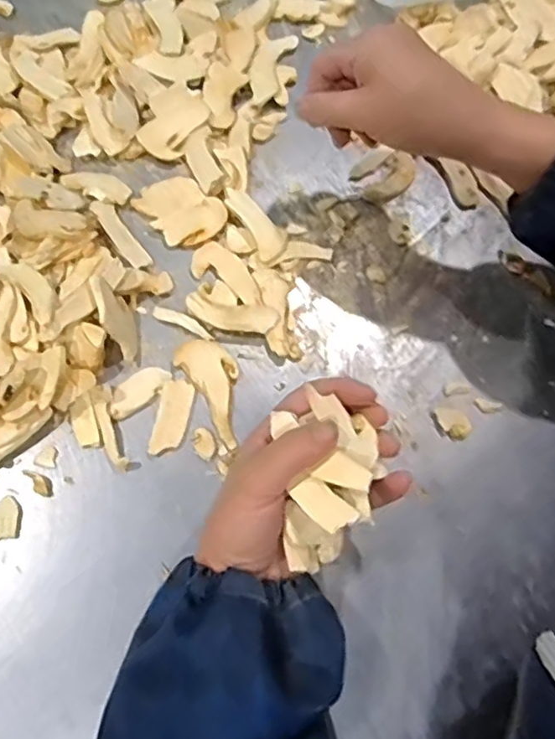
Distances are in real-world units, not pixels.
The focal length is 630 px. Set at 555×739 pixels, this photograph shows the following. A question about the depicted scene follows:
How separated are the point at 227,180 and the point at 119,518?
0.805ft

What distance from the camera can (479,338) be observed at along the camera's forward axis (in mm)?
443

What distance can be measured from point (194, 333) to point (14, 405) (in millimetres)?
124

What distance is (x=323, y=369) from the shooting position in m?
0.43

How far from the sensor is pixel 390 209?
1.543 feet

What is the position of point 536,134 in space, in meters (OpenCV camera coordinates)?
(0.139, -0.128, 0.347)

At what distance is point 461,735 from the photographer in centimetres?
37.1

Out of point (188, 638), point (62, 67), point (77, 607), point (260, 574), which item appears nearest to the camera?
point (188, 638)

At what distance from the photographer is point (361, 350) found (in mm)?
435

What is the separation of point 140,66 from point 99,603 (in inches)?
14.84

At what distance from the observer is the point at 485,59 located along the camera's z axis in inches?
19.31

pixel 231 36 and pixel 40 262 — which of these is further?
pixel 231 36

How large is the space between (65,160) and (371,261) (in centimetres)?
24.0

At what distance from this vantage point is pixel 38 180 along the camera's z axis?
43.1 centimetres

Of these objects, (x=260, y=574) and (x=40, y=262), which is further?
(x=40, y=262)

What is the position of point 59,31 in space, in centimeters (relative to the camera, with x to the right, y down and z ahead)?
(-18.0, -28.1, 49.0)

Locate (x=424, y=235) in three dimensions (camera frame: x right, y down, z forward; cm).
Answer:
(10.7, -10.0, 46.9)

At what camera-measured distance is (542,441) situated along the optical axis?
0.43 meters

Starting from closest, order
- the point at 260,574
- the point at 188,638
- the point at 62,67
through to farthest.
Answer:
the point at 188,638, the point at 260,574, the point at 62,67

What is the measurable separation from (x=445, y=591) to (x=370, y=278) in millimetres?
205

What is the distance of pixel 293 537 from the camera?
332 mm

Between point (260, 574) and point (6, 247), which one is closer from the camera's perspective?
point (260, 574)

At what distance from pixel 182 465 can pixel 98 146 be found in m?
0.25
